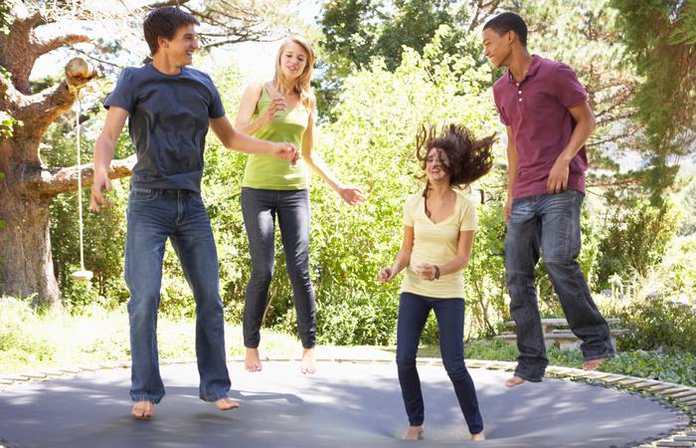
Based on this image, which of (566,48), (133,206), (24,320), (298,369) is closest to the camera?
(133,206)

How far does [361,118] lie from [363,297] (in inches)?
90.8

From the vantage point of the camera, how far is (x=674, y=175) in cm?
727

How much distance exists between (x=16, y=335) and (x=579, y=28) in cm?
960

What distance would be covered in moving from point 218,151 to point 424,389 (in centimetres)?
762

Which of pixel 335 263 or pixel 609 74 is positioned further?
pixel 609 74

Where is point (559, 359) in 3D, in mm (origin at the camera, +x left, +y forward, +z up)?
(-1747, 6660, -1122)

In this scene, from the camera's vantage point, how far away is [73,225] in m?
11.0

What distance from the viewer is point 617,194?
47.4ft

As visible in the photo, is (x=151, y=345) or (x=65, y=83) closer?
(x=151, y=345)

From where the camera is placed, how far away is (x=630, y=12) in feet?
21.7

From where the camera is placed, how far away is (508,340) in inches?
348

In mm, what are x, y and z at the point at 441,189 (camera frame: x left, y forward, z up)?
(-350, 3000, 128)

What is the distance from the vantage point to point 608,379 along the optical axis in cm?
425

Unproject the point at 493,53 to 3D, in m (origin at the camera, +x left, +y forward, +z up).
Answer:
(-0.54, 3.01, 0.64)

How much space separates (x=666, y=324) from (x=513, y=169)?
5.78m

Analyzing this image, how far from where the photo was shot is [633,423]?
3.10 metres

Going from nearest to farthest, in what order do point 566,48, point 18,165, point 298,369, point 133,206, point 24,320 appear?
point 133,206
point 298,369
point 24,320
point 18,165
point 566,48

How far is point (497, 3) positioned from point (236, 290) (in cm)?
893

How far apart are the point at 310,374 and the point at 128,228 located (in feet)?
5.04

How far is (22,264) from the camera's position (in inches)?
377

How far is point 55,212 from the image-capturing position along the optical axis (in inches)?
434

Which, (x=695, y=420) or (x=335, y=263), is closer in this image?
(x=695, y=420)
